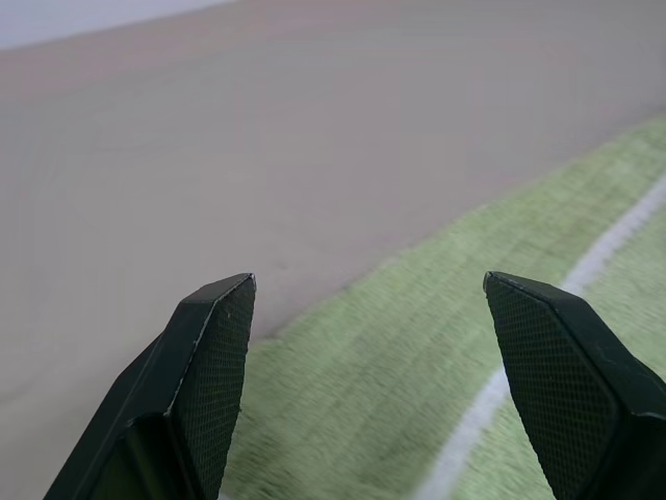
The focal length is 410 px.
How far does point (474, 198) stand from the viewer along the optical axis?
0.731 feet

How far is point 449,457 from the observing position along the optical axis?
13.1 centimetres

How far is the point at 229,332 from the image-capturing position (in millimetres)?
83

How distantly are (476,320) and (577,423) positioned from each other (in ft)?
0.338

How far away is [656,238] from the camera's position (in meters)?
0.195

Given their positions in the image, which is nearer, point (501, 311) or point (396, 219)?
point (501, 311)

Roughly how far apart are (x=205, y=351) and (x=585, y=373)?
61 mm

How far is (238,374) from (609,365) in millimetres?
68

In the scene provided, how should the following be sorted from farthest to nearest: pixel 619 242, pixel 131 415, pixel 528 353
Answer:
pixel 619 242 > pixel 528 353 > pixel 131 415

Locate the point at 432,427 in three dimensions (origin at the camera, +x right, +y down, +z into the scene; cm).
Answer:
(3.4, 6.0, 13.8)

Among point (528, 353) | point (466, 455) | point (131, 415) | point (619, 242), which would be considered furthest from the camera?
point (619, 242)

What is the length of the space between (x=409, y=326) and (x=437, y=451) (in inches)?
1.91

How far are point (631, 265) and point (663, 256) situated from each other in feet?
0.057

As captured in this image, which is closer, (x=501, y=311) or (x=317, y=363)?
(x=501, y=311)

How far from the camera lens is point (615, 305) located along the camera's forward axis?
0.555 ft

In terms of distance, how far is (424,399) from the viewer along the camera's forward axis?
0.145 meters

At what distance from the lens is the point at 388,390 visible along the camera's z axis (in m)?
0.148

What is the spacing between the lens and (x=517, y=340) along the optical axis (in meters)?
0.087

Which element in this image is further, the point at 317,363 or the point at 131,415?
the point at 317,363

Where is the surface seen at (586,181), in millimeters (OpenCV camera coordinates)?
(142, -39, 227)

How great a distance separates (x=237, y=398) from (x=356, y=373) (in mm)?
74

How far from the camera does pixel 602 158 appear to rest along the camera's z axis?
0.242 m

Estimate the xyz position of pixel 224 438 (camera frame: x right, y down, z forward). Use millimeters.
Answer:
(-20, 35, 76)
